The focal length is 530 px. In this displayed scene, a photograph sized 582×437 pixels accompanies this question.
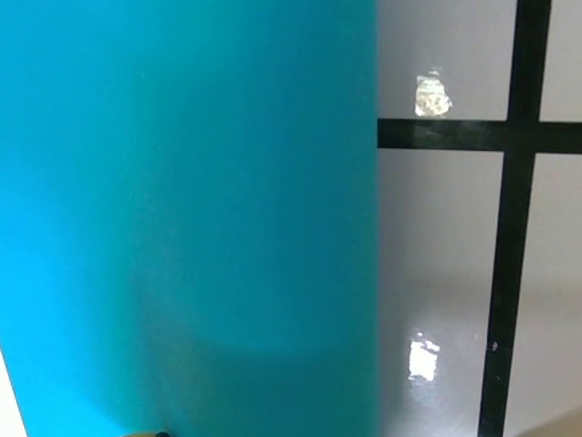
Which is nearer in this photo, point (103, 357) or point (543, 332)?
point (543, 332)

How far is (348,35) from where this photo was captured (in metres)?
0.06

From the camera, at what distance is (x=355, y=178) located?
6.9cm

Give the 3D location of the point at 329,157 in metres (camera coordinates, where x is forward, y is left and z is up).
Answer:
(0.068, -0.005, 0.008)

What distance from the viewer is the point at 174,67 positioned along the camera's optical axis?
0.07 m

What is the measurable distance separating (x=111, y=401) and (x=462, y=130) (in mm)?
79

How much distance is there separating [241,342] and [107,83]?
0.04 meters

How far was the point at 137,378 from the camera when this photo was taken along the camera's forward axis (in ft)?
0.31

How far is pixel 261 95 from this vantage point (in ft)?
0.22

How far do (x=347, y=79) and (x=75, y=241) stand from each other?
0.173 feet

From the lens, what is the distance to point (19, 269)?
0.10 m

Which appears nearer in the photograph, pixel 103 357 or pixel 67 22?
pixel 67 22

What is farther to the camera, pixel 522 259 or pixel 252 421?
pixel 252 421

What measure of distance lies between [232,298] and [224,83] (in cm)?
3.1

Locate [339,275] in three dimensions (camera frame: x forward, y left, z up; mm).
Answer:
(74, -7, -8)

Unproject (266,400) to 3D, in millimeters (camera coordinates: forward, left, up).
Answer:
(84, 4, -29)

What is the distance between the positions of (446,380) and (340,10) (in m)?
0.05

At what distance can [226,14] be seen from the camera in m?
0.07

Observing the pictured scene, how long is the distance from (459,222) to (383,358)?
0.97 inches

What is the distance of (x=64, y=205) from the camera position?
88mm

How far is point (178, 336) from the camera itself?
8.7cm
